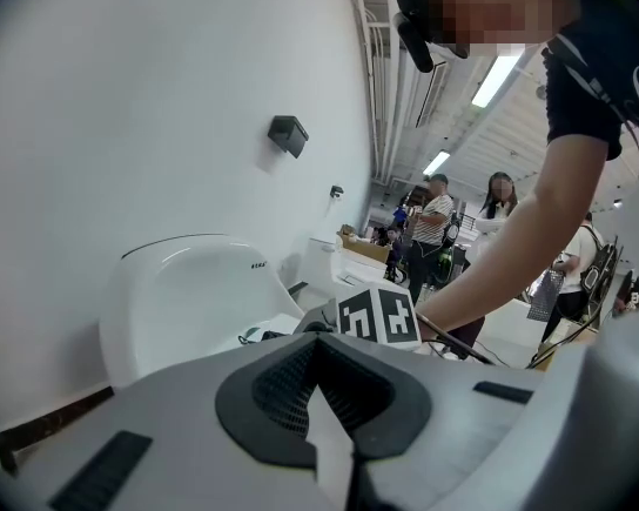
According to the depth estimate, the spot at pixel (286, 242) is 1186 mm from the camera.
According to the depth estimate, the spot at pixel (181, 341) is 210 mm from the camera.
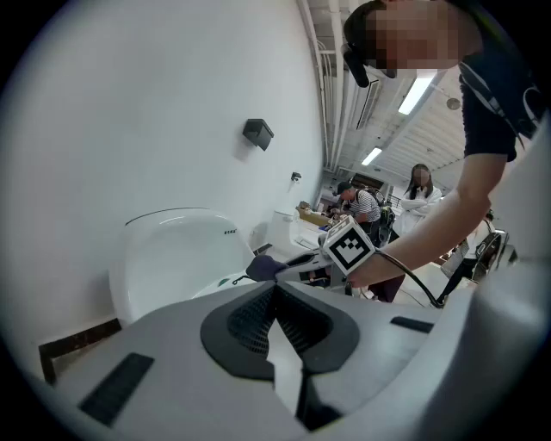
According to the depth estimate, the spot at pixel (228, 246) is 396 mm from the camera.
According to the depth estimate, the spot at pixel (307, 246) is 1105 mm from the camera.
